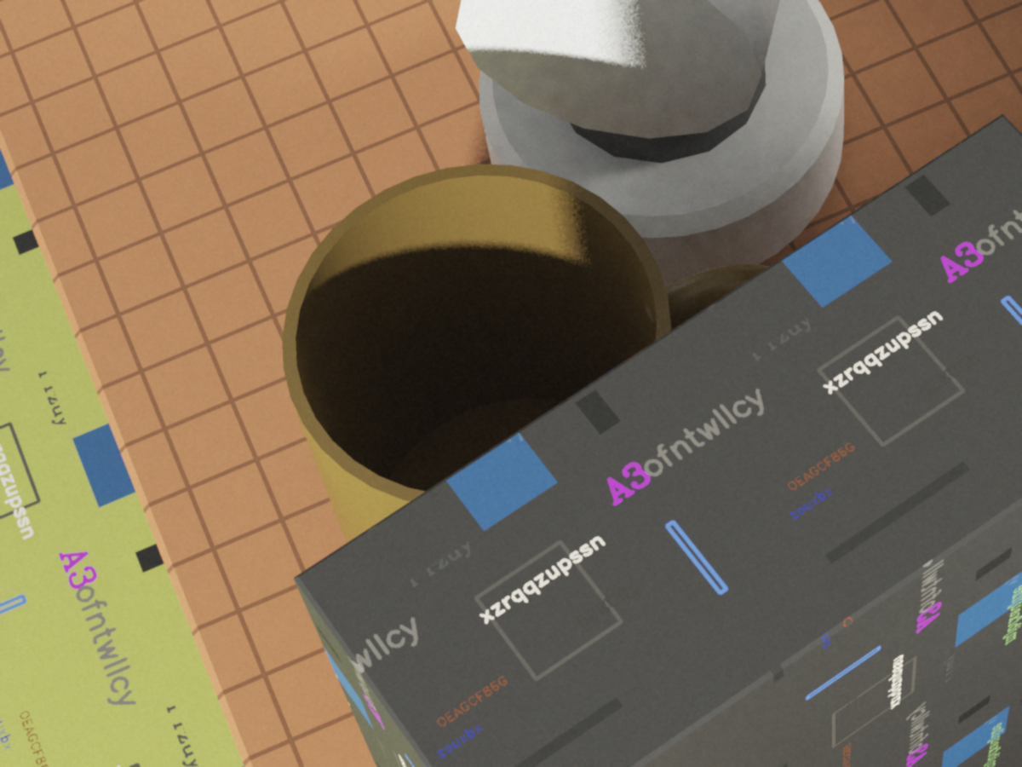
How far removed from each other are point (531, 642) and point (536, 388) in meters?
0.256

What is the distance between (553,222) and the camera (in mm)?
620

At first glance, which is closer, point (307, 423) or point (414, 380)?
point (307, 423)

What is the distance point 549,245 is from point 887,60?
0.160 metres

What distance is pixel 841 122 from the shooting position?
0.716 metres

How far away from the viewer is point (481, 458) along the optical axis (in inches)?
18.23

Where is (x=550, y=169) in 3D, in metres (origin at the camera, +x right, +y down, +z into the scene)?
(0.010, -0.055, 0.700)

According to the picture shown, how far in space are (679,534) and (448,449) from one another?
252mm

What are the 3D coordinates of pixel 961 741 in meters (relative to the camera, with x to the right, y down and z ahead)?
(0.090, 0.071, 0.540)

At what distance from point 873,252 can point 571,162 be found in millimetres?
234

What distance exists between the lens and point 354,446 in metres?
0.663

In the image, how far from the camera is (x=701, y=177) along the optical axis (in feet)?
2.277

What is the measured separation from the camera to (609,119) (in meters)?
0.661

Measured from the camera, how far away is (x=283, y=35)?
0.771m

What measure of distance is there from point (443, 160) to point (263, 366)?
7.7 cm

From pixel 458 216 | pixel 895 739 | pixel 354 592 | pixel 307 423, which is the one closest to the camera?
pixel 354 592

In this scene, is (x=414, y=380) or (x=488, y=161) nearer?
(x=414, y=380)

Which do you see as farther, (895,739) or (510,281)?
(510,281)

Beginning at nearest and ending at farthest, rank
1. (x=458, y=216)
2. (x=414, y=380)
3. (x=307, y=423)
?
(x=307, y=423)
(x=458, y=216)
(x=414, y=380)

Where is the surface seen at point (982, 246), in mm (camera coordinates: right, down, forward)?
(82, -24, 472)

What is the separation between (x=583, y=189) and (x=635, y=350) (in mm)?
58

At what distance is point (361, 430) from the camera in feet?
2.184

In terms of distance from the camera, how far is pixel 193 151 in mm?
756
